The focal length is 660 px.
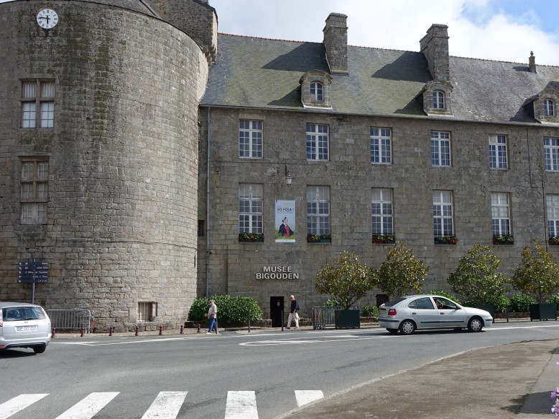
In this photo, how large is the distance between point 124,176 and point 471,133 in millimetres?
17844

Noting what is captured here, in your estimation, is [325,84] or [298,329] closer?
[298,329]

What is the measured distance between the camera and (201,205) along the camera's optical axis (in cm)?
3098

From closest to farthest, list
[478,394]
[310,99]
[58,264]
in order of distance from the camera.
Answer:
[478,394] → [58,264] → [310,99]

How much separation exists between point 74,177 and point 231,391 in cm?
1776

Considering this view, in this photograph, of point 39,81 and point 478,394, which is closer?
point 478,394

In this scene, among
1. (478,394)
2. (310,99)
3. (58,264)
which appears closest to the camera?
(478,394)

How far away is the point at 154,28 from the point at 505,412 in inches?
950

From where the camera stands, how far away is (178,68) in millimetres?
29222

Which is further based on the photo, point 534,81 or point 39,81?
point 534,81

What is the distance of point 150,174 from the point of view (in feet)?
90.0

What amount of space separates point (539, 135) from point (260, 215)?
15.8 meters

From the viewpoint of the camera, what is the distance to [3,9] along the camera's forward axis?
27.4m

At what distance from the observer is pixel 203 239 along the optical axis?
30761 mm

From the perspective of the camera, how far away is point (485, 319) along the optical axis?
23402 millimetres

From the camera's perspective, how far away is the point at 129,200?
26770 mm

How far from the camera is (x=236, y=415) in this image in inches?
343

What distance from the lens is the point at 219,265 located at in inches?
1206

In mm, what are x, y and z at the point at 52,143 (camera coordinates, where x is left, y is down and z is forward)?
(8923, -2610, 26648)

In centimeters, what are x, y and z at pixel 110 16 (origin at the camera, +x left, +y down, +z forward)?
(681, -780, 2730)

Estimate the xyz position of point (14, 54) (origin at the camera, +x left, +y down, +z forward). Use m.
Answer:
(10.52, -6.18, 27.14)

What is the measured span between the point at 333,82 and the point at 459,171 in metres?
8.00

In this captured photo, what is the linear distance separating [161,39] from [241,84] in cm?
558
